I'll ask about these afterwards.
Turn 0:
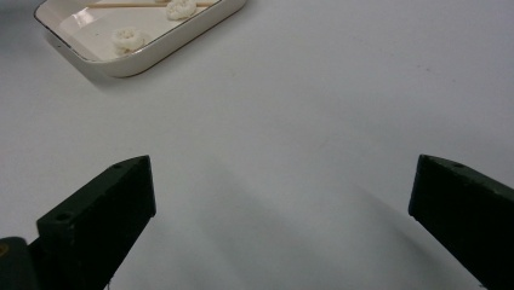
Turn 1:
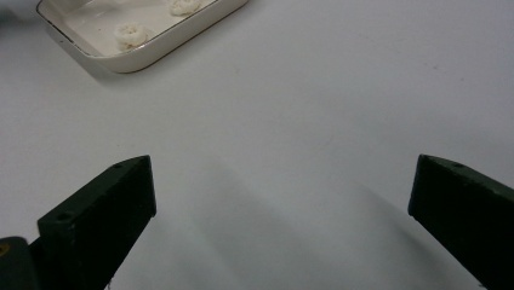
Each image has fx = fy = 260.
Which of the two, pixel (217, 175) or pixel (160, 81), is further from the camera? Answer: pixel (160, 81)
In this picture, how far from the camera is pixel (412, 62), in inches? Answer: approximately 6.1 in
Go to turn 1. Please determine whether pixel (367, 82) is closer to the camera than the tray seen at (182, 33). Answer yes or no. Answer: yes
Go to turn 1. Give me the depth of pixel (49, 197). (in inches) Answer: approximately 5.1 in
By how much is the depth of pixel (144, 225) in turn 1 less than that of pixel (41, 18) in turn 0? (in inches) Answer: 5.6 in
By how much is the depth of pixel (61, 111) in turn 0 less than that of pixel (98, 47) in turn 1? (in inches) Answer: 1.3 in
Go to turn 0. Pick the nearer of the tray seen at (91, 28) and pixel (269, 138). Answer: pixel (269, 138)
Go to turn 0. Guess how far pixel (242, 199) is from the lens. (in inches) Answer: approximately 4.7 in
